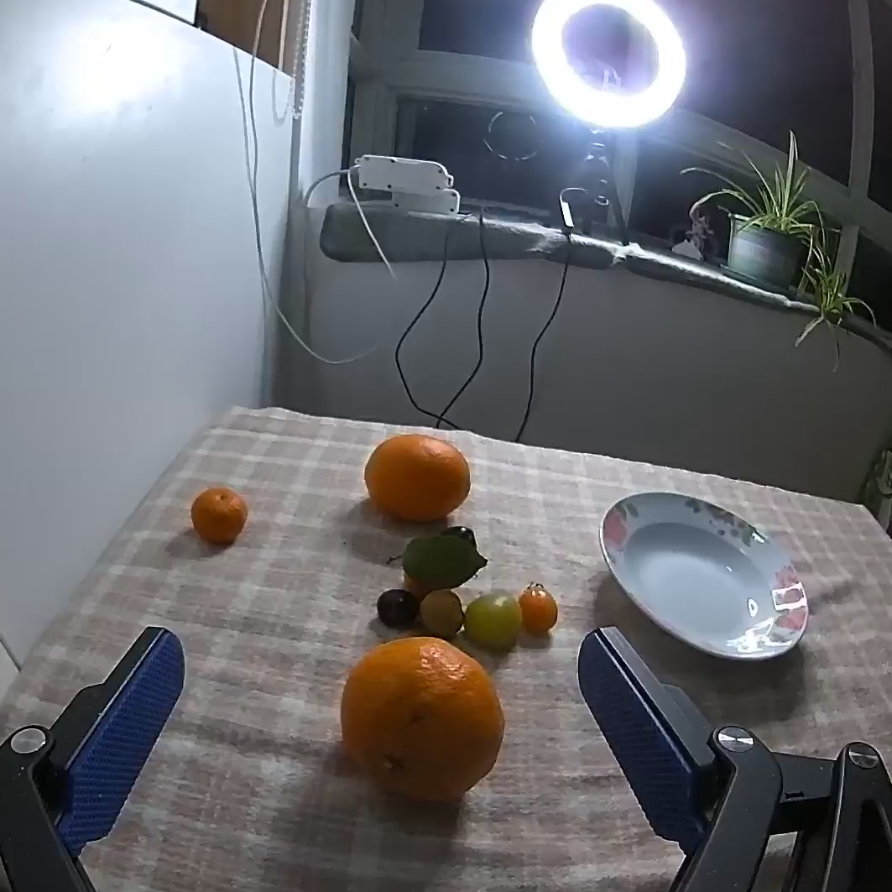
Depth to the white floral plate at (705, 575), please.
Around 34.0 cm.
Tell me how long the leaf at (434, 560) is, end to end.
About 5.0 cm, I think.
